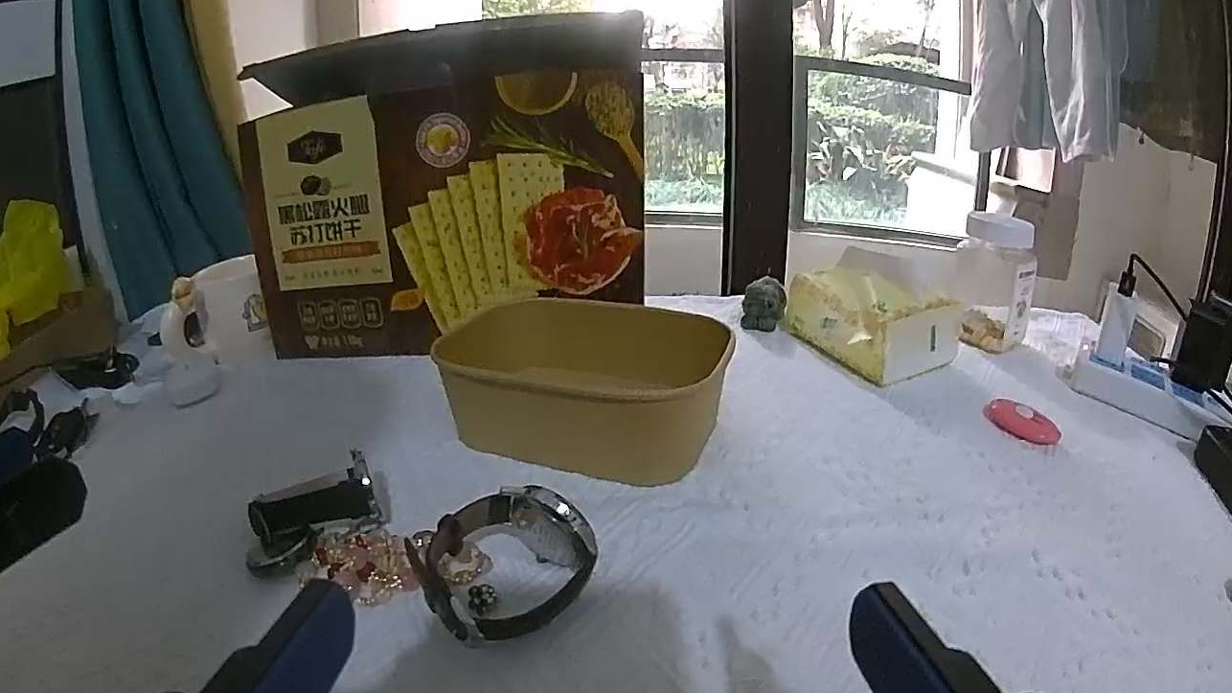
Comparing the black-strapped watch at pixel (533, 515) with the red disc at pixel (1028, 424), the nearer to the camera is the black-strapped watch.
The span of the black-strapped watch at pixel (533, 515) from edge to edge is 0.071 m.
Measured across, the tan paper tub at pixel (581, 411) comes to 0.148 m.
